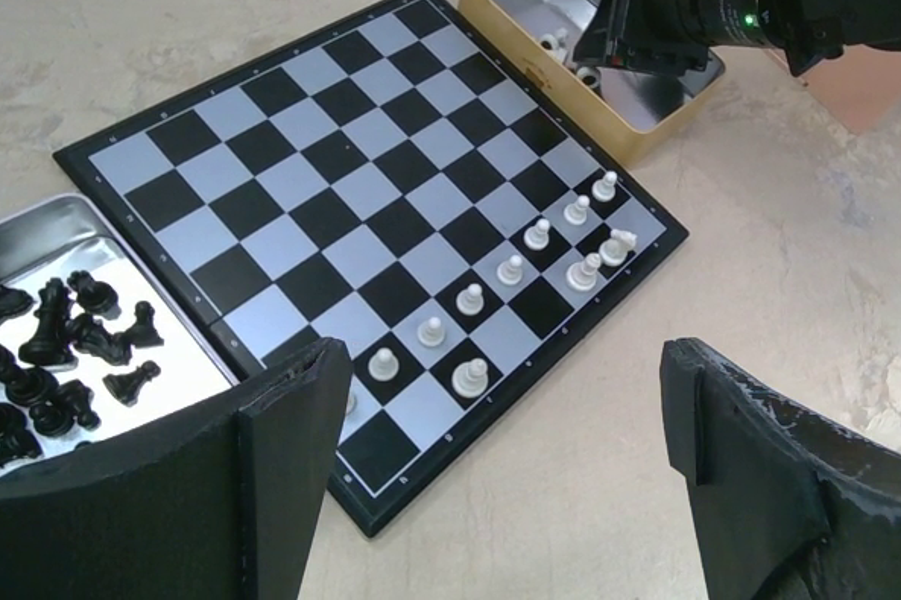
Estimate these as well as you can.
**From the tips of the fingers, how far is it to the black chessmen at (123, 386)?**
28.2 centimeters from the fingertips.

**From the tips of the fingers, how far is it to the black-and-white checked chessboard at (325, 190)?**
29.0 centimeters from the fingertips.

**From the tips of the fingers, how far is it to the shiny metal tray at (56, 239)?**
32.6 centimeters from the fingertips.

